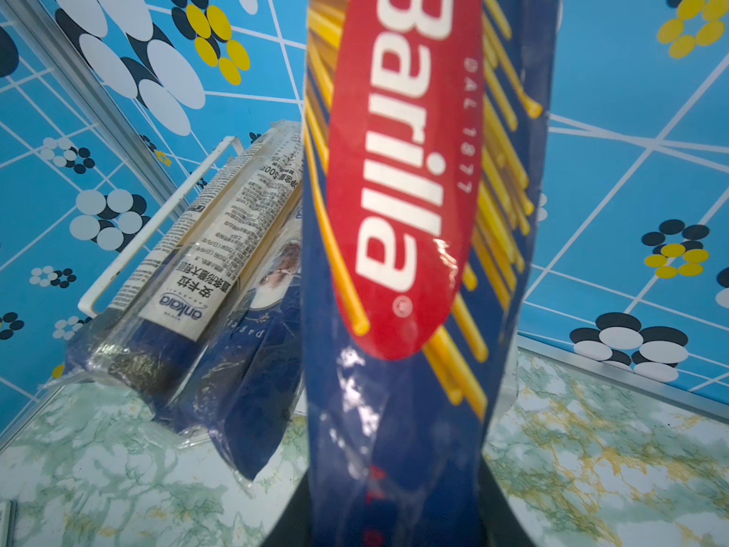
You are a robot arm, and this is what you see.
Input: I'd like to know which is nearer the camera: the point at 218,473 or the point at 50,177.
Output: the point at 218,473
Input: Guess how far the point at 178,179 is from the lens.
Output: 71.9 centimeters
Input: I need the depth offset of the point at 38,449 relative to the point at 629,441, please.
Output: 15.0 centimeters
